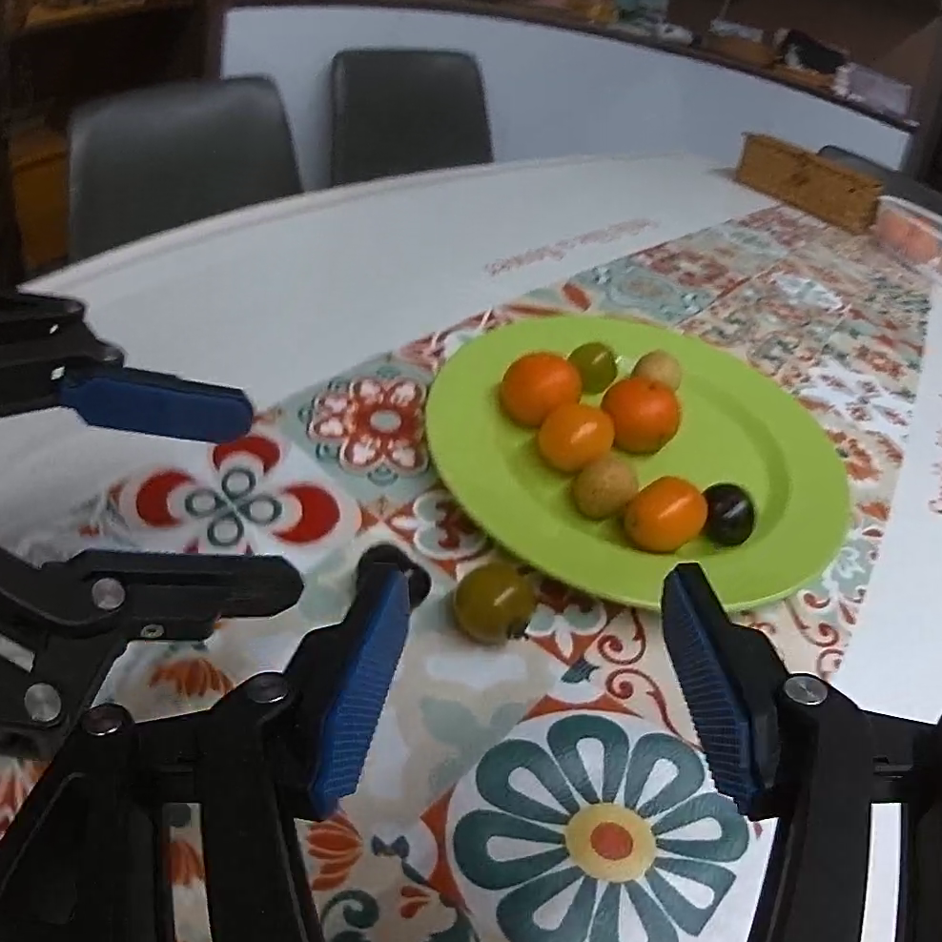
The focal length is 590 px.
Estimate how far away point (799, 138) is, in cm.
163.4
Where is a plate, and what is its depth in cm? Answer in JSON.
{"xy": [746, 433], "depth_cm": 32.2}
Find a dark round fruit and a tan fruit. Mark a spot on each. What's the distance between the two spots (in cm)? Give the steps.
Dark round fruit: pixel (729, 510), depth ≈ 23.9 cm
Tan fruit: pixel (603, 489), depth ≈ 24.1 cm
Difference in the image plane ≈ 5.6 cm
Depth difference = 24.1 - 23.9 = 0.2 cm
Straight-line distance = √(difference in the image plane² + depth difference²) = √(5.6² + 0.2²) = 5.6 cm
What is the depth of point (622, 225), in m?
0.608
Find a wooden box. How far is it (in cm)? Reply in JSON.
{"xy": [830, 192], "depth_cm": 84.9}
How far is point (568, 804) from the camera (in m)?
0.156
